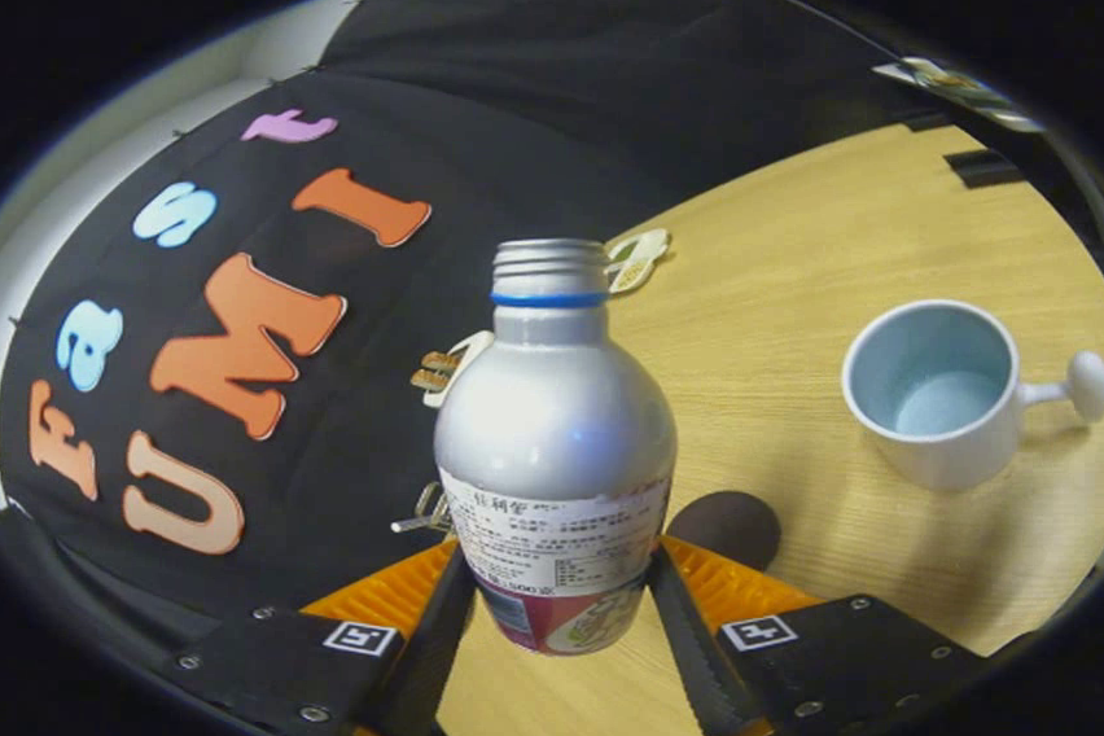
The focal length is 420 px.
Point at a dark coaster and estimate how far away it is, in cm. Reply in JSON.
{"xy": [727, 524], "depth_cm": 23.0}
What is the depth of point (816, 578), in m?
0.164
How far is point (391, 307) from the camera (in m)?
0.643
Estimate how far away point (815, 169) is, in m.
0.294
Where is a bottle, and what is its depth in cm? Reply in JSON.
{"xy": [555, 442], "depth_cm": 8.4}
